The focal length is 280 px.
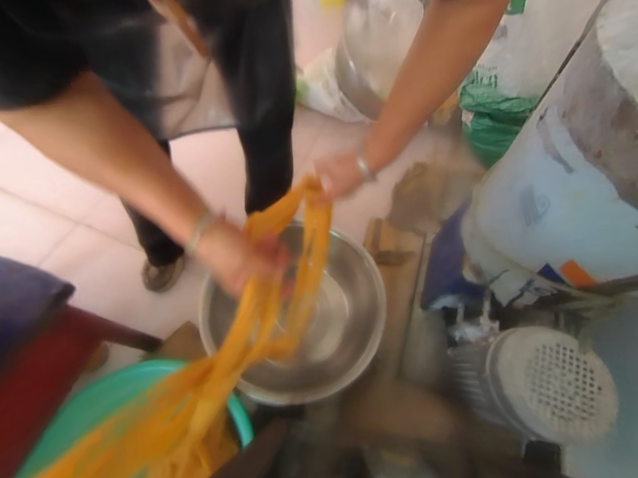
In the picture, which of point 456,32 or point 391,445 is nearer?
point 456,32

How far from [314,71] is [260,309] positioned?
1227 millimetres

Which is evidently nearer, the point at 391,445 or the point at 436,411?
the point at 391,445

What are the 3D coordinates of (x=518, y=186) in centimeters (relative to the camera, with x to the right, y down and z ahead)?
(29.8, -7.8, 42.2)

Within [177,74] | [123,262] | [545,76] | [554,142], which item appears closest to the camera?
[554,142]

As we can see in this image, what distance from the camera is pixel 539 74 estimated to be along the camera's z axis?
0.86 m

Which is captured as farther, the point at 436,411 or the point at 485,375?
the point at 436,411

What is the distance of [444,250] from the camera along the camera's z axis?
0.79 meters

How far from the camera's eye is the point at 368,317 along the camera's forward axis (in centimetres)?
73.0

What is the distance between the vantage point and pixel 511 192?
44.0 centimetres

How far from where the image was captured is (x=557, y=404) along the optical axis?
417 millimetres

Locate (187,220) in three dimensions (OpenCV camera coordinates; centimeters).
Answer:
(-15.0, -2.1, 32.0)

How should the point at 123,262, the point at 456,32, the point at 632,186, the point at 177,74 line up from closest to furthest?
the point at 632,186 < the point at 456,32 < the point at 177,74 < the point at 123,262

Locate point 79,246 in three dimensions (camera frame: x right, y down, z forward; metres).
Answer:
(-0.838, 0.026, 0.987)

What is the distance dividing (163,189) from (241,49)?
0.31 metres

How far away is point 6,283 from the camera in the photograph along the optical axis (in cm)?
44.8

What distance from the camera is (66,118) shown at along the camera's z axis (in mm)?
277

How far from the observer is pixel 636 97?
0.25 m

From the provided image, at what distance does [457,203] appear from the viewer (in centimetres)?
100.3

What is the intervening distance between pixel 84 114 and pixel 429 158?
1.21m

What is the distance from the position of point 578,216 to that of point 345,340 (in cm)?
57.0

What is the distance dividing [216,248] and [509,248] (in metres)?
0.46

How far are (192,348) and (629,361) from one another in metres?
1.03
